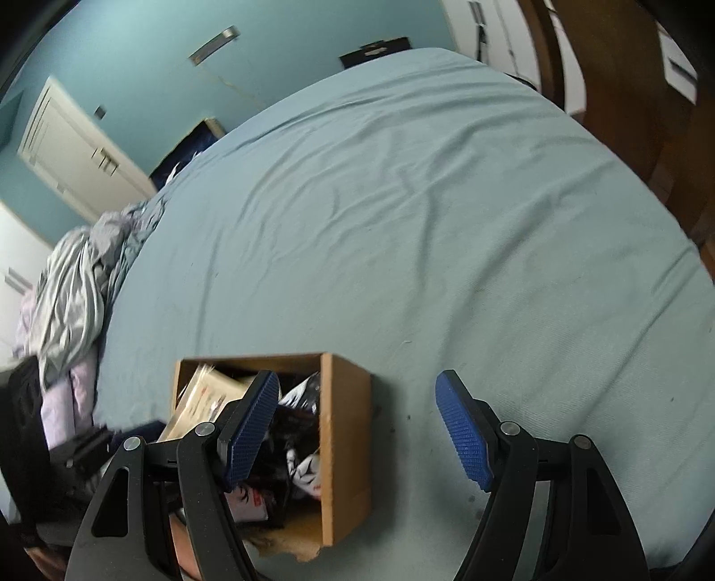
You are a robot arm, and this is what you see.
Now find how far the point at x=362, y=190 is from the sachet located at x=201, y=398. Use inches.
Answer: about 11.7 inches
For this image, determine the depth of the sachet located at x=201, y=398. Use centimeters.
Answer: about 18.1 centimeters
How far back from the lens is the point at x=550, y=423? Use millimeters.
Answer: about 153 millimeters
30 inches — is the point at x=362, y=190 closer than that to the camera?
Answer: yes
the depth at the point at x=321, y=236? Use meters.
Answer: about 0.326 meters
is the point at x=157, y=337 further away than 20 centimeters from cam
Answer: yes
